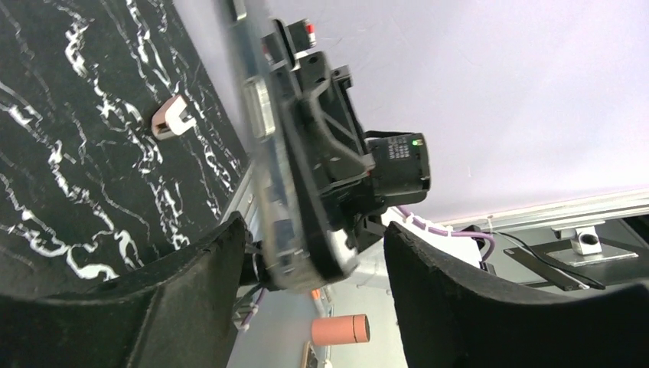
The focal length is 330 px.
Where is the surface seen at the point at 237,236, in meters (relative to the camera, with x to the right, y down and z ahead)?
(-0.033, 0.020, 0.135)

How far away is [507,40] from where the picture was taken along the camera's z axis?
52.9 centimetres

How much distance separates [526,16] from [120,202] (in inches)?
24.33

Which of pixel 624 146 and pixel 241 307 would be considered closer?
pixel 241 307

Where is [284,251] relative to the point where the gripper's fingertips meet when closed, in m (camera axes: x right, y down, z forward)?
(-0.009, 0.005, -0.035)

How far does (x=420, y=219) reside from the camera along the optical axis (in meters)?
0.421

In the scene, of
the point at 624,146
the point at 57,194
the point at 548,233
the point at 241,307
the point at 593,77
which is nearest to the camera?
the point at 57,194

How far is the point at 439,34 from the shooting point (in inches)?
20.99

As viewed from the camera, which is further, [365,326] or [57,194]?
[365,326]

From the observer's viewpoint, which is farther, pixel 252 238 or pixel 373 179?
pixel 252 238

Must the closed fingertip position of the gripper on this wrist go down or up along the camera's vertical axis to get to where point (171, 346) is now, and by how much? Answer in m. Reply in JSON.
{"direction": "down", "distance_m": 0.019}

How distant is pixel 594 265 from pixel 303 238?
2.614ft

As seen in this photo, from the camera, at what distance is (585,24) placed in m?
0.506

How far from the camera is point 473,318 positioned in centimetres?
6.4

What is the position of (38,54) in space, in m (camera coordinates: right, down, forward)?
(-0.244, -0.116, 0.286)

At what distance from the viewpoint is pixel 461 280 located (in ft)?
0.262

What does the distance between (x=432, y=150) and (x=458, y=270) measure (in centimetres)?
61.9

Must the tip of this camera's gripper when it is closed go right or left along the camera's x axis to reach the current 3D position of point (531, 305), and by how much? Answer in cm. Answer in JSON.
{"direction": "right", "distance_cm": 3.3}

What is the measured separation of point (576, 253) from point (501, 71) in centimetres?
45.0

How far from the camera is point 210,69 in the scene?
0.577 meters

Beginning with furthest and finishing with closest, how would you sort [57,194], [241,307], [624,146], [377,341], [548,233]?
[377,341]
[548,233]
[624,146]
[241,307]
[57,194]

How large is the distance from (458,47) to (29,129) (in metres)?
0.573

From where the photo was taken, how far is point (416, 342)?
99 mm

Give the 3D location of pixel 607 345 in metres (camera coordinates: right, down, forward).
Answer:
(0.034, 0.019, 0.039)

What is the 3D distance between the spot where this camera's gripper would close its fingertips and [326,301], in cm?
84.5

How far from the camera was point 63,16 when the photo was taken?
317 mm

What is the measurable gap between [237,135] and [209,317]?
1.846 feet
